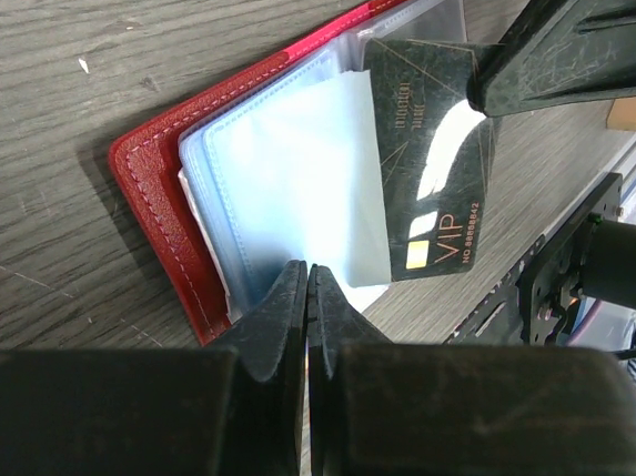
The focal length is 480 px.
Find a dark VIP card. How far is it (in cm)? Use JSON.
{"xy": [435, 133], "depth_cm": 15.7}
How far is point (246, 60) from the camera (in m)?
0.130
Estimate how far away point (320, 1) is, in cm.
14.5
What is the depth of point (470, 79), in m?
0.156
